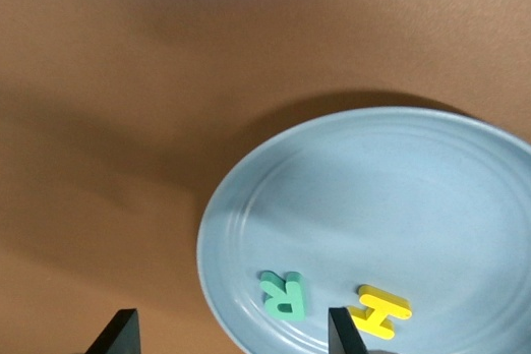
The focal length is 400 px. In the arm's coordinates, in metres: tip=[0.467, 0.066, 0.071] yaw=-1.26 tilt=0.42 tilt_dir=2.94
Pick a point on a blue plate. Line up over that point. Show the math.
Blue plate: pixel (461, 204)
Going straight down, the gripper lands at: (264, 226)
Gap right in the picture: about 0.100 m
Gap up in the picture: about 0.026 m
Picture right, in the arm's axes = (cos(yaw), sin(yaw)) = (cos(-1.26), sin(-1.26)) = (0.306, -0.952)
Picture up, in the arm's axes = (-sin(yaw), cos(yaw)) = (0.952, 0.306)
Move = gap right * picture right + gap up * picture up = 0.100 * (0.306, -0.952) + 0.026 * (0.952, 0.306) = (0.055, -0.087) m
Target = tip + move = (0.467, 0.066) + (0.055, -0.087) = (0.522, -0.021) m
Length of the move = sqrt(0.055^2 + (-0.087)^2) = 0.103 m
Lined up already (within 0.02 m)? 0.103 >= 0.02, so no
